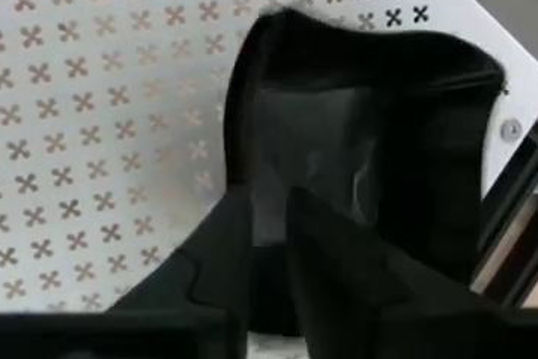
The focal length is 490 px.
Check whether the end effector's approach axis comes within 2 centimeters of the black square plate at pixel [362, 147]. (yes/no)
no
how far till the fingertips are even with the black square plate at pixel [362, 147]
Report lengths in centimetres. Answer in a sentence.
The approach-axis offset between the TCP and the black square plate at pixel [362, 147] is 6.7 centimeters.
